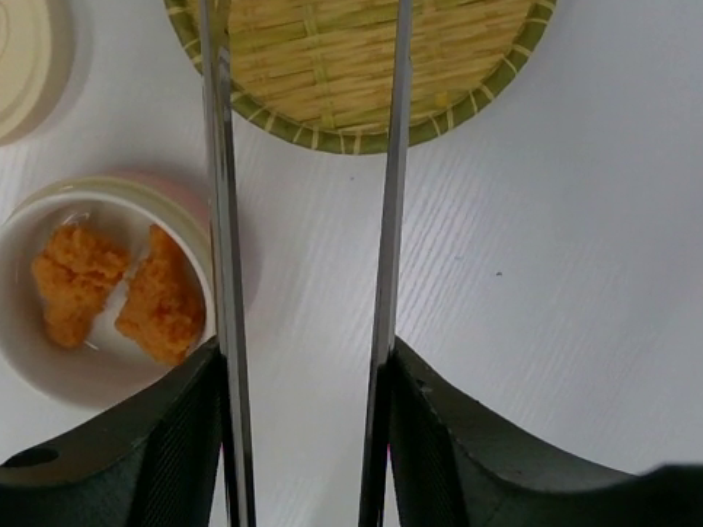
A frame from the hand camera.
| the woven plate at (478, 44) distance from fingertips | 7.2 inches |
| the round bowl at (9, 348) from gripper fingertips | 7.2 inches |
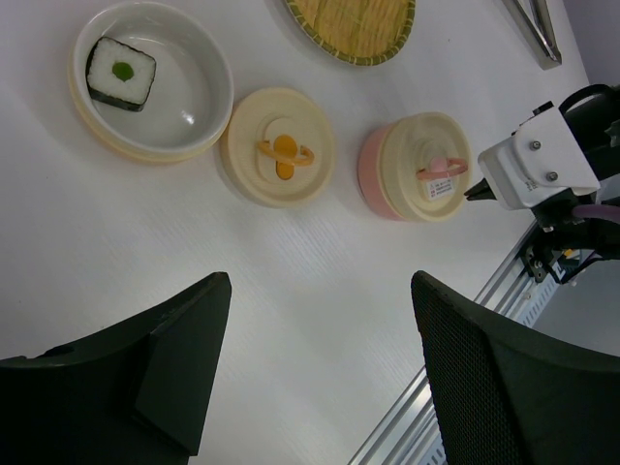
| the white bowl at (203, 107) distance from fingertips | 9.3 inches |
| the woven plate at (354, 24) from gripper fingertips | 14.3 inches |
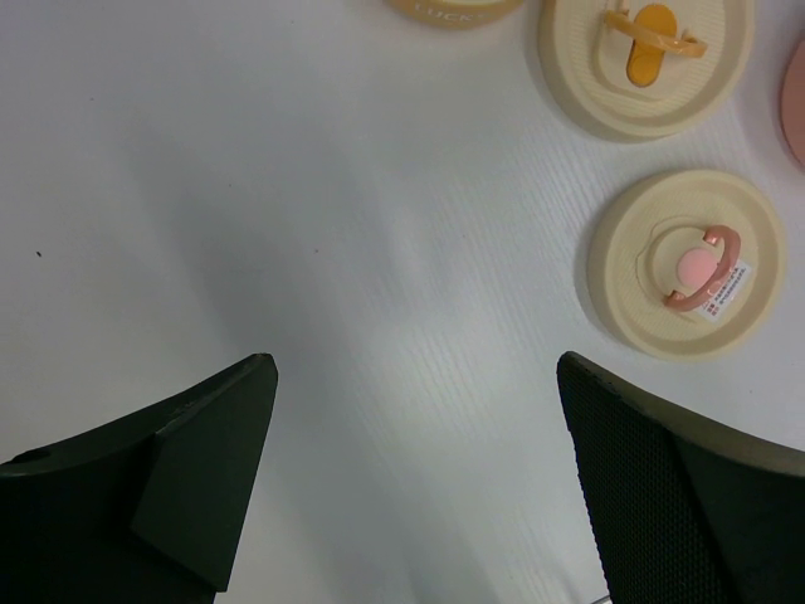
| the pink handle at (728, 259) distance from fingertips | 8.1 inches |
| the orange handle at (669, 43) from gripper fingertips | 8.6 inches |
